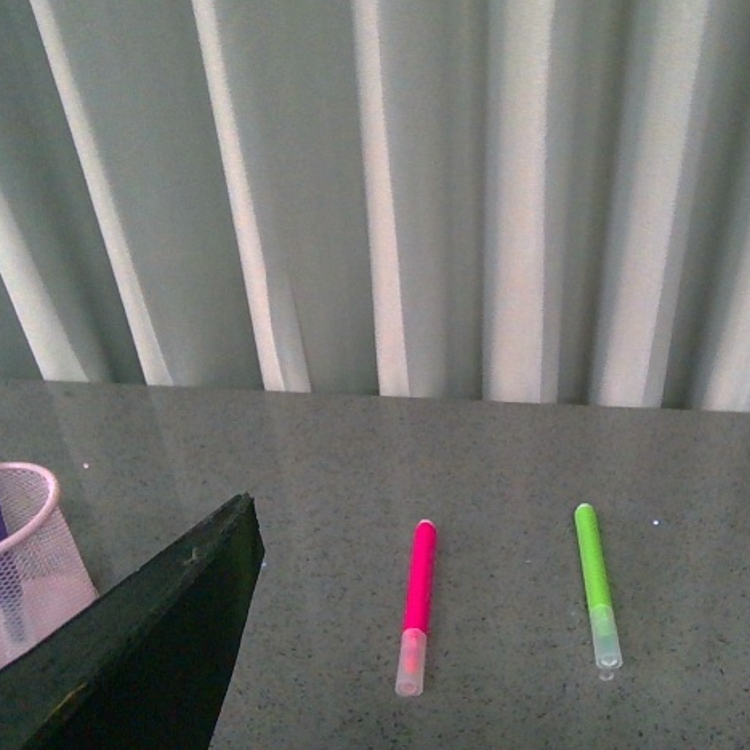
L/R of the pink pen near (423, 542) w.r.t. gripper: left
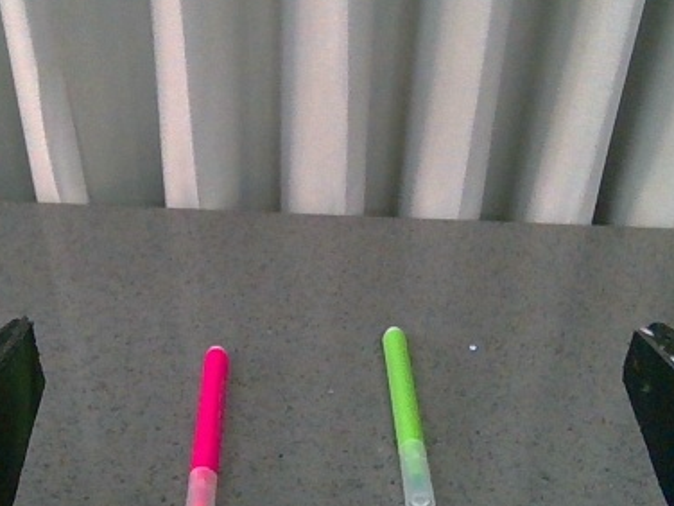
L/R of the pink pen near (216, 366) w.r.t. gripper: left
